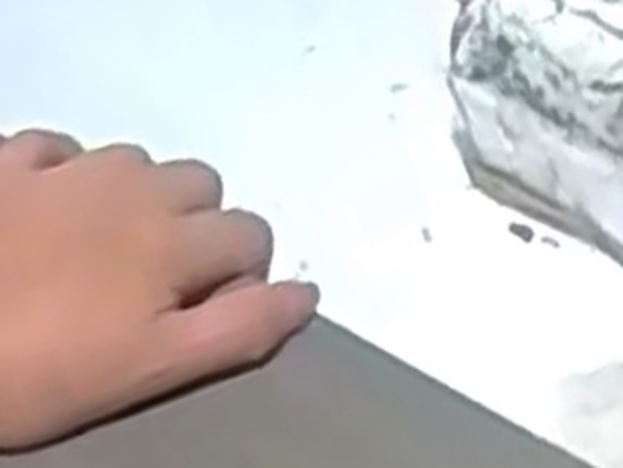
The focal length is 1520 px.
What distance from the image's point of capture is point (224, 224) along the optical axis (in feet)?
1.541

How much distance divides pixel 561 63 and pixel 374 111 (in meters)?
0.126

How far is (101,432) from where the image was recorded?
1.383 feet

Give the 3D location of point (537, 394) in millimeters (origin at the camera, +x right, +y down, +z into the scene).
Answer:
(77, 55, 515)

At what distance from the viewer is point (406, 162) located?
602mm

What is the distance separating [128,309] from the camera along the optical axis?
0.412m

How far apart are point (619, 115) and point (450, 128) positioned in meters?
0.119

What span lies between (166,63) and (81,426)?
9.83 inches

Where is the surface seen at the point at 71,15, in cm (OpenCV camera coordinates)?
(-10.3, -9.5, 66.7)

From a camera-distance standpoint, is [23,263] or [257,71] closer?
[23,263]

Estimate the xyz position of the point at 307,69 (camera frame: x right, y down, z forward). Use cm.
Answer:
(-0.2, -7.0, 64.6)

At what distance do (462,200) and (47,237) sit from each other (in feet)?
0.693

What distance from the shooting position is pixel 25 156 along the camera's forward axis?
475mm

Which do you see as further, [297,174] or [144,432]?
[297,174]

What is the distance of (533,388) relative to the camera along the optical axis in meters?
0.517

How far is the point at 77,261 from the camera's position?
0.414 metres

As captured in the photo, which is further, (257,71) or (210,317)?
(257,71)

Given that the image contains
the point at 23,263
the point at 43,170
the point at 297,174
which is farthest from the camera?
the point at 297,174

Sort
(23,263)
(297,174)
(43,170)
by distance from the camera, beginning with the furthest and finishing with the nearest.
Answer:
(297,174), (43,170), (23,263)

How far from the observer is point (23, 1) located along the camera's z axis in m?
0.671

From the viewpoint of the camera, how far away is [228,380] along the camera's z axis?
1.425 ft

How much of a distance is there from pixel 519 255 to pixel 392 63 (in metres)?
0.116

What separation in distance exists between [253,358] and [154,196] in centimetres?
5.9
